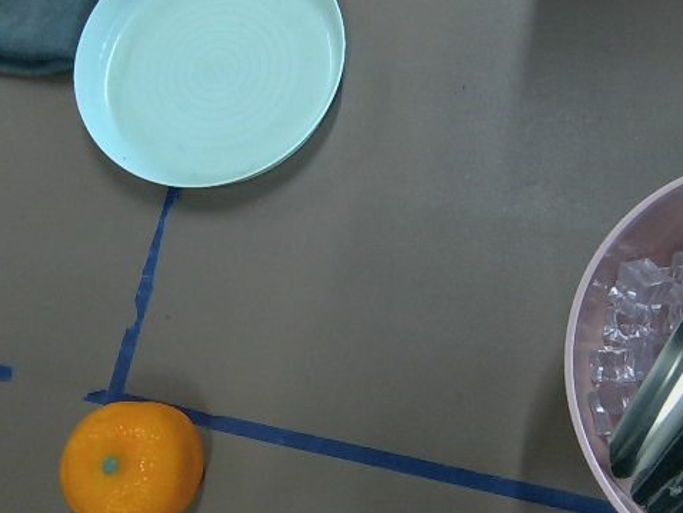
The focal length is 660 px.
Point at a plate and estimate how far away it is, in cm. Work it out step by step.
Position in the image: (210, 57)
Opposite edges: (75, 72), (340, 72)
Apparent size = 340 - 75 = 265 px
True size ~ 18.2 cm
Distance = focal length * true size / apparent size = 660 * 18.2 / 265 = 45.3 cm
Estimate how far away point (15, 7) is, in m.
0.47
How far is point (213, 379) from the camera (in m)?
0.41
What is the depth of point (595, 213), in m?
0.41
